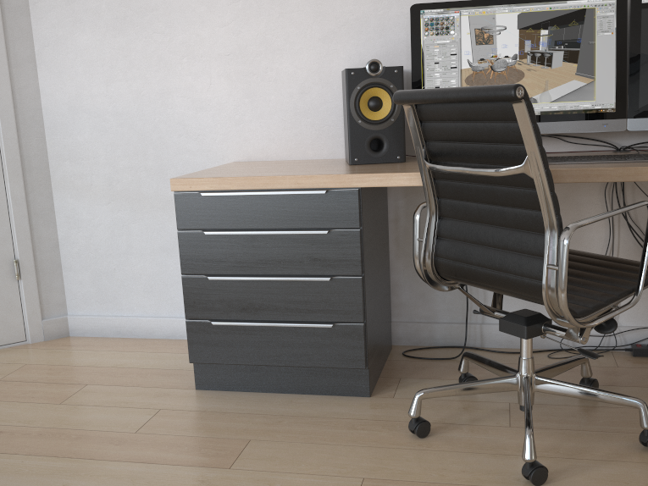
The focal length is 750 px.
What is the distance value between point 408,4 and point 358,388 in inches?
54.7

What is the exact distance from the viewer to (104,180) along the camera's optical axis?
3.17 metres

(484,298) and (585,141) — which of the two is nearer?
(585,141)

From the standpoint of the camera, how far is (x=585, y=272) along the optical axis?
2.13m

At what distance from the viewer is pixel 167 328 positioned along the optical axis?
10.6ft

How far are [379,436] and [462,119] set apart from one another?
945 mm

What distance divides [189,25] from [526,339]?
1778mm

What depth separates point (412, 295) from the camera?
2.96 m

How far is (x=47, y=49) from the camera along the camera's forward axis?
3.12 meters

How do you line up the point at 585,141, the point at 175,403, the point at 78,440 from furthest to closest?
the point at 585,141
the point at 175,403
the point at 78,440

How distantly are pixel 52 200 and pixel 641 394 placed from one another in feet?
8.01

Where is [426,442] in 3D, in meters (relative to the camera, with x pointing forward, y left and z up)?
(2.15, -0.29, -0.57)

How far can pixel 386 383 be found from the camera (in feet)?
8.53

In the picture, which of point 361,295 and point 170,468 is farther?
point 361,295

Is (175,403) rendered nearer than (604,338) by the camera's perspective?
Yes

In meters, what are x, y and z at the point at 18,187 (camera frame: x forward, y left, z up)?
(3.16, 1.28, 0.23)

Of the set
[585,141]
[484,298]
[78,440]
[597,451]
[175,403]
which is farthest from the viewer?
[484,298]

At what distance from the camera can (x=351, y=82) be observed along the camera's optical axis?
2.56 m

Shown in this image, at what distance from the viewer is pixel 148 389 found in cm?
267

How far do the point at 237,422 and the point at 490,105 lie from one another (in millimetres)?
1239

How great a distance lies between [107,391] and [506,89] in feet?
5.77

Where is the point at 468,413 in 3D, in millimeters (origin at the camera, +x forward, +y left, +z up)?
(2324, -448, -532)

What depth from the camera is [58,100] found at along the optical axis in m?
3.15
